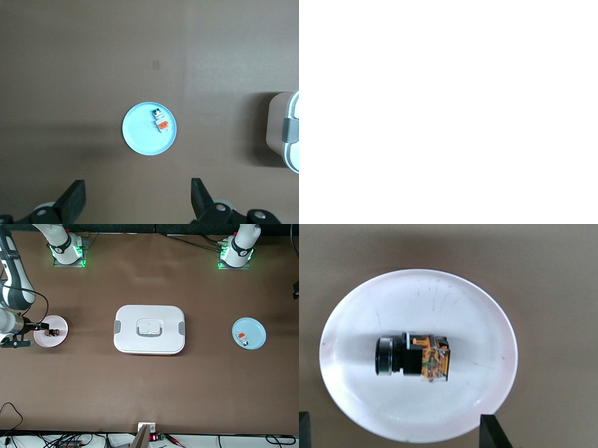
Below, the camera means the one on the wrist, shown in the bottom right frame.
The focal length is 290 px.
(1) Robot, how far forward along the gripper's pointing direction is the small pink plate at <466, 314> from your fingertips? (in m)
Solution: About 0.115 m.
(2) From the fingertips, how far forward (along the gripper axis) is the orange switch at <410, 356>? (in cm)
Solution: About 9.4 cm.
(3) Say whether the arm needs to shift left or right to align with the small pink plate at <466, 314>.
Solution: Right.
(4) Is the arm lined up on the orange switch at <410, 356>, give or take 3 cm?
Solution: Yes.
